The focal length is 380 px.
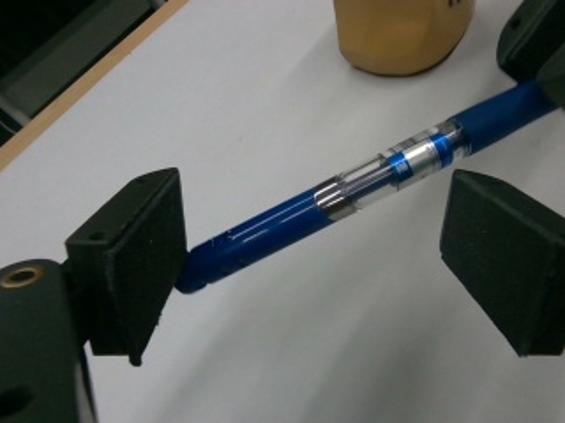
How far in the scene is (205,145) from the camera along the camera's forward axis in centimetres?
24.8

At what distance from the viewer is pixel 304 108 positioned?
23.4 cm

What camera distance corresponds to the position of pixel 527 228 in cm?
7.4

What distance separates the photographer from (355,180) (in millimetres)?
89

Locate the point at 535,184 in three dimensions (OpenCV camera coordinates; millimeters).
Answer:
(103, -11, 153)

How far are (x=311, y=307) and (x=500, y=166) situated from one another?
101 millimetres

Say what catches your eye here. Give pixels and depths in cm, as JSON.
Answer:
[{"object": "pen", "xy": [338, 189], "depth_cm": 8.9}]

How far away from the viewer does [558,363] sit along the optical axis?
0.384ft

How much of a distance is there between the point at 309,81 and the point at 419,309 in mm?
164

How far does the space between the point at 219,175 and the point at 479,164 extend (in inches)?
5.42

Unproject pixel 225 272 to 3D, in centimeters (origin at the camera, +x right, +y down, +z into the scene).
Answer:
(-1.4, 1.5, 9.5)

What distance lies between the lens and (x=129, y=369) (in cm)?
17.0

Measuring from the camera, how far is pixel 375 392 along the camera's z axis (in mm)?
130

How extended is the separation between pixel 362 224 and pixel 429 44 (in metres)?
0.105

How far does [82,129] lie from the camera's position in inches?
12.71

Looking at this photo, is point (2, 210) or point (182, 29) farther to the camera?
point (182, 29)
